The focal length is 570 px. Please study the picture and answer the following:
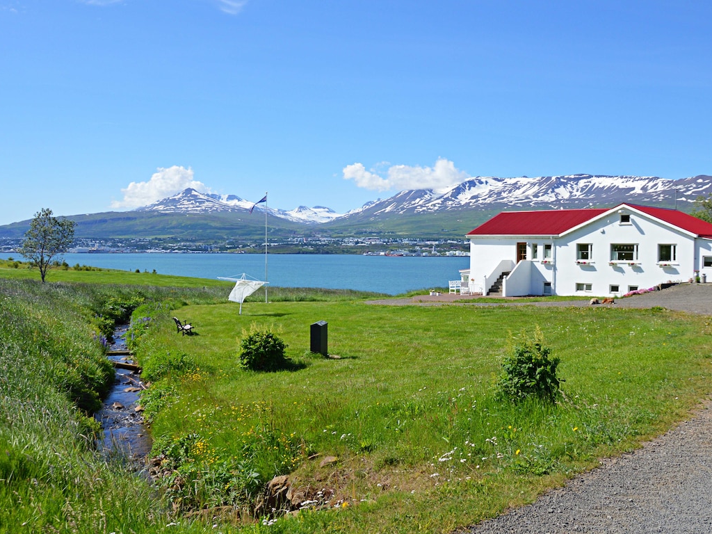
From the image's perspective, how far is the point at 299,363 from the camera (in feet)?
56.6

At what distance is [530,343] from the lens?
33.8ft

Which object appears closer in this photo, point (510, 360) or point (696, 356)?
point (510, 360)

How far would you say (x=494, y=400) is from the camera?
1009 cm

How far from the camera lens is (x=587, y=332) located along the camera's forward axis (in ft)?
66.3

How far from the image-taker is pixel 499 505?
631cm

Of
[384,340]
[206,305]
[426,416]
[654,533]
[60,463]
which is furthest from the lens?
[206,305]

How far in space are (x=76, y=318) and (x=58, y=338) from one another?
7.45 metres

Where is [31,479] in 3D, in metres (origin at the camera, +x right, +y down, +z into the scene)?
(-3.41, 2.24, 5.94)

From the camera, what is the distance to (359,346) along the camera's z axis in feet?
65.8

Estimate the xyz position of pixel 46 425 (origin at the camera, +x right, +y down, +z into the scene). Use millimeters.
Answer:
(-4661, 2388, 8518)

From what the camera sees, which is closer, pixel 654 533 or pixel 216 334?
pixel 654 533

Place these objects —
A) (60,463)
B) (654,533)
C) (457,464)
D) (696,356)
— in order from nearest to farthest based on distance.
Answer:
1. (654,533)
2. (60,463)
3. (457,464)
4. (696,356)

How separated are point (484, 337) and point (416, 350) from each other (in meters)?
3.29

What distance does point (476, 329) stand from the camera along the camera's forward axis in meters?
22.7

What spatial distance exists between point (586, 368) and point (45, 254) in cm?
5216

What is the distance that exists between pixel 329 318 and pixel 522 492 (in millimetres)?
21324

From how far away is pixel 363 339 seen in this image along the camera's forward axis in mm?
21543

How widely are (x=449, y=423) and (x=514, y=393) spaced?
132 centimetres

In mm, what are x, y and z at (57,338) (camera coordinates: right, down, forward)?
(-9366, 2240, 17723)

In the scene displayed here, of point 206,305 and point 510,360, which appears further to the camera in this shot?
point 206,305

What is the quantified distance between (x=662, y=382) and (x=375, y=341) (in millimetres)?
11120

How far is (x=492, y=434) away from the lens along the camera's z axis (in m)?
8.88
